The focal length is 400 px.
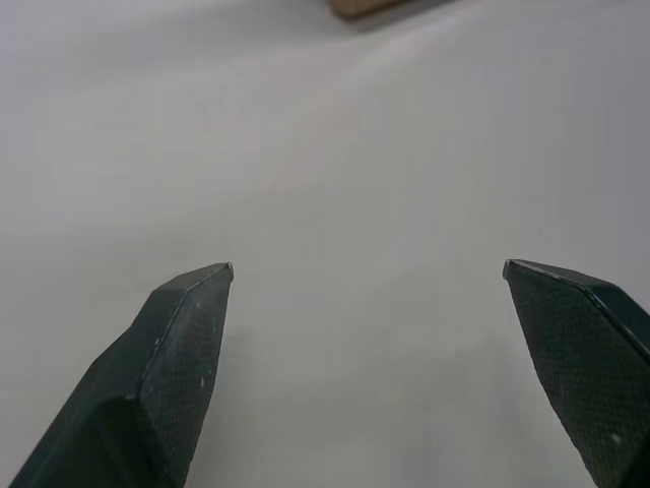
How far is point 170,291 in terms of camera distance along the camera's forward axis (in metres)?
0.073

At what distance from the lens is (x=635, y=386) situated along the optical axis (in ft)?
0.199

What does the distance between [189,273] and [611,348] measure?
8.0cm

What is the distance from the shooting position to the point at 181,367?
6.8cm

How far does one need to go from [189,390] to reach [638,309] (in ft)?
0.257

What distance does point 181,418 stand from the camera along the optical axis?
0.066 m

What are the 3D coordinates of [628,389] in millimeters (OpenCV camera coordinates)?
(48, 23, 62)

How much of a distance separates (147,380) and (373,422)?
5.8 centimetres

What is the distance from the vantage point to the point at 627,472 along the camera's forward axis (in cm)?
6.3

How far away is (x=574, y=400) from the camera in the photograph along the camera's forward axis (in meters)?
0.074

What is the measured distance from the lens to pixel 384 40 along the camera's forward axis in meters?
0.210

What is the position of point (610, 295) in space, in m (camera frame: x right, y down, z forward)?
(0.051, 0.009, 0.071)

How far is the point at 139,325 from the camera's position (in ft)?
0.214

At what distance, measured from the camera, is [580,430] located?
2.84 inches

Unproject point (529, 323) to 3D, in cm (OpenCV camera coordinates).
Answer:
(4.6, 1.8, 9.0)
